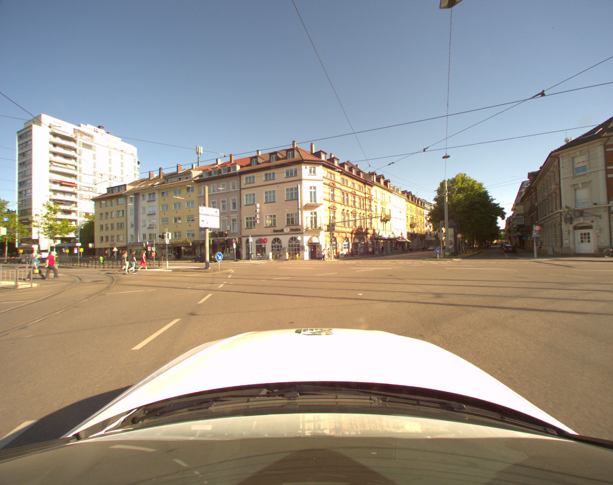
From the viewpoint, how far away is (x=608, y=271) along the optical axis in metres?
10.8

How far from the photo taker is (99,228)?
54349 mm

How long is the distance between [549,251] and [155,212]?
211 feet

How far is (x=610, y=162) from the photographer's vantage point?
21680mm

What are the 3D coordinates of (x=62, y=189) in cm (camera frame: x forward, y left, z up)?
(6782, 7357, 1499)

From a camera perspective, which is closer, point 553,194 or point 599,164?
point 599,164

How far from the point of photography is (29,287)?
10618mm

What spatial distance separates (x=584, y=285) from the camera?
24.3 ft

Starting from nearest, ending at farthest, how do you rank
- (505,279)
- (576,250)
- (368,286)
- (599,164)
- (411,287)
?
(411,287), (368,286), (505,279), (599,164), (576,250)

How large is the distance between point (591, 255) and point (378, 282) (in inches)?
1099

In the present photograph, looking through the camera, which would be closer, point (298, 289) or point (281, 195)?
point (298, 289)

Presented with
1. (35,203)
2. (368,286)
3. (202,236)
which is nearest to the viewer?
(368,286)

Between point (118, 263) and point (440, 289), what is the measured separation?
26368 mm

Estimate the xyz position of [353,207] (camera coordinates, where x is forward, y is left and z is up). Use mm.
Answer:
(42199, -7793, 6188)

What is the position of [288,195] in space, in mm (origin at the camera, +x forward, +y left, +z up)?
(35558, 3451, 6999)

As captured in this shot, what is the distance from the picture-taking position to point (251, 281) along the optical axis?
10604 millimetres

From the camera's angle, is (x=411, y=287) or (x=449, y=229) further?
(x=449, y=229)

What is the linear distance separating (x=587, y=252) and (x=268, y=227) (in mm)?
37035

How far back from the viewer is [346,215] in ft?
132

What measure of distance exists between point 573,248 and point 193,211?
53.0 m

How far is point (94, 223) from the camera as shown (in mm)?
55029

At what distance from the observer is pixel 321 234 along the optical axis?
1345 inches

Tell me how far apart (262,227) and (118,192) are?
40284 millimetres
